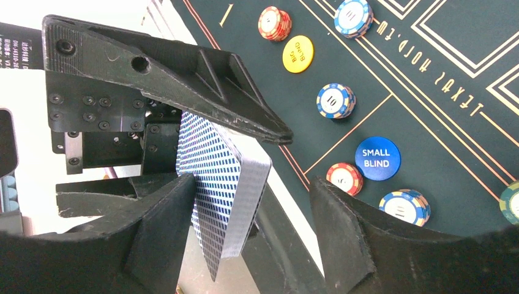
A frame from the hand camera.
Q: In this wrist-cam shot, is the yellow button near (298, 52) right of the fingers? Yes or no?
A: Yes
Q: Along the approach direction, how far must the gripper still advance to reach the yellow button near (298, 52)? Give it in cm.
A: 24.5
